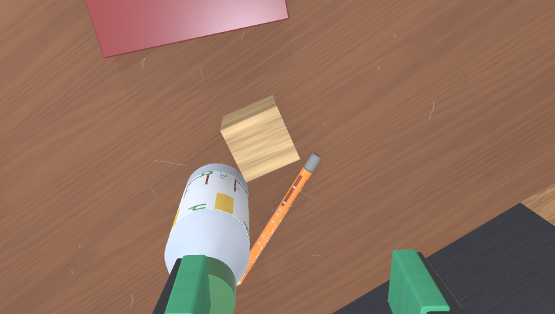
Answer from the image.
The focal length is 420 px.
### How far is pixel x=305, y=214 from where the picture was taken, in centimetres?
Roughly 30.4 cm.

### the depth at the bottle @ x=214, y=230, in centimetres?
Roughly 20.3 cm.

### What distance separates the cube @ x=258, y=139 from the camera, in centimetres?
Roughly 24.5 cm.

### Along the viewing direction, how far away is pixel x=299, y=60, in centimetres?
Roughly 26.8 cm.

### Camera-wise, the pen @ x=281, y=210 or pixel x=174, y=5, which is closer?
Pixel x=174, y=5.

